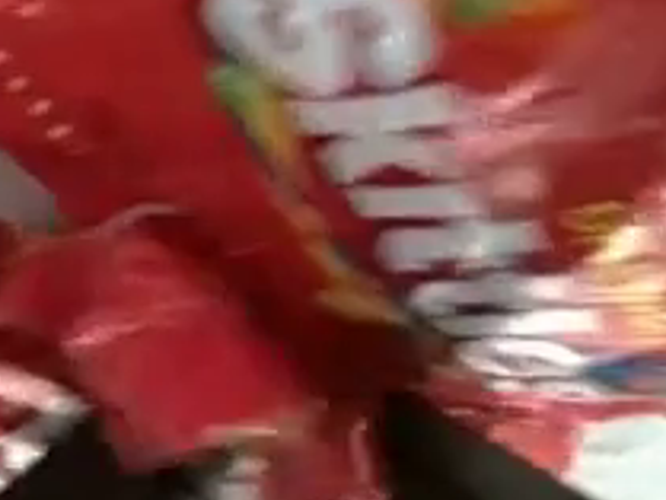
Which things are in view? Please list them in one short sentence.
In view are a large red packet with white lettering, a smaller plain red wrapped item, and some partly visible white and dark areas.

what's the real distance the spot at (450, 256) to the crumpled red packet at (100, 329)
Just about 29 mm.

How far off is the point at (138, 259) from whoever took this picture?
About 87 mm.

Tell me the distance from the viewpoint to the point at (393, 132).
Roughly 78 mm.

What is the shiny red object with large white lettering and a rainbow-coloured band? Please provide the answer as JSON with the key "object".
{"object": "candy packet"}

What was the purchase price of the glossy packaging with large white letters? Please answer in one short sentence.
The purchase price cannot be determined from the photo.

